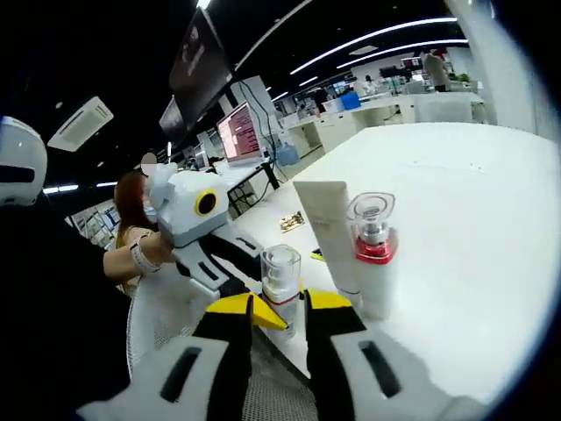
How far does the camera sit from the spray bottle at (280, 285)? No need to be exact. About 13 cm.
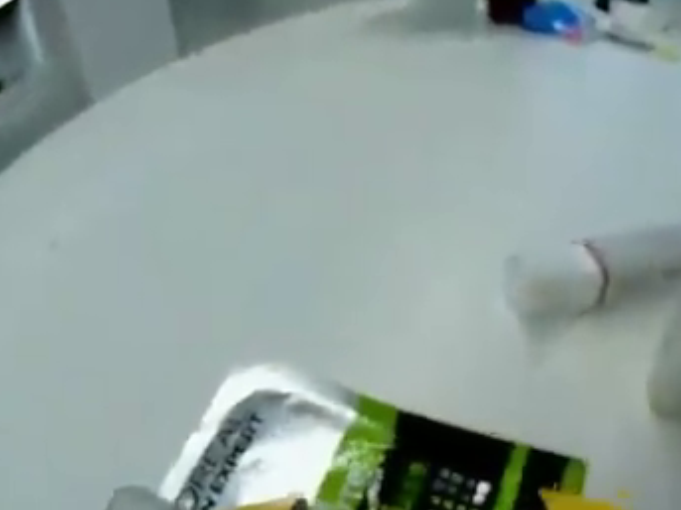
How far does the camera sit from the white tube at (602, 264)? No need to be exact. About 17 cm.
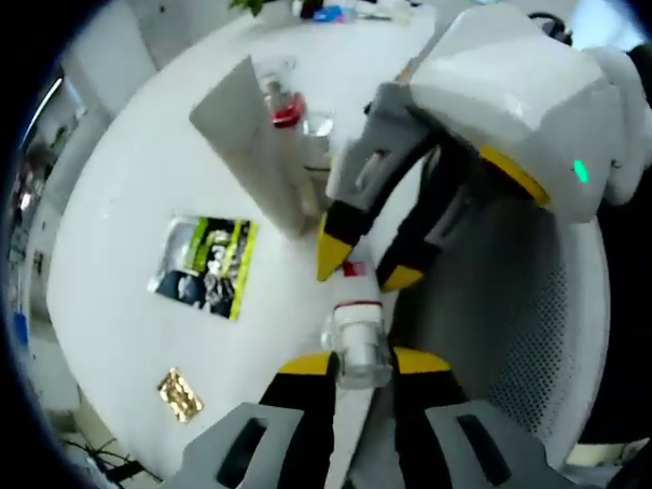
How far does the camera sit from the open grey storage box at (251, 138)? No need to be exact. About 12 cm.
